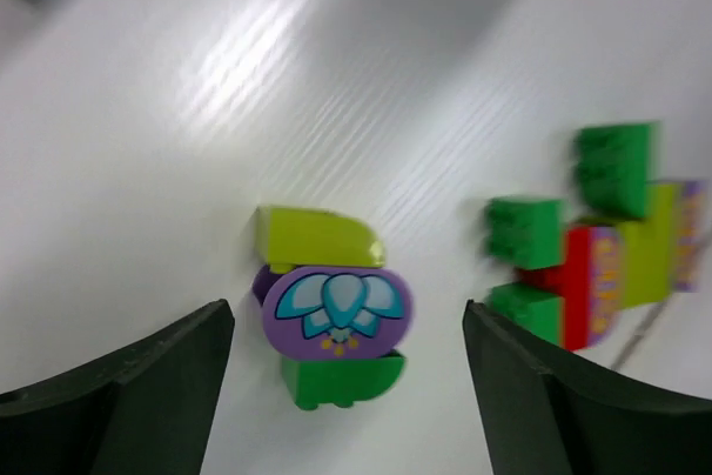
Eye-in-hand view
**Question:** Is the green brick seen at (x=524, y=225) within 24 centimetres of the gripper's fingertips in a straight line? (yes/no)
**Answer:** yes

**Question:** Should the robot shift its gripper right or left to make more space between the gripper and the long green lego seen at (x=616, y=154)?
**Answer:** left

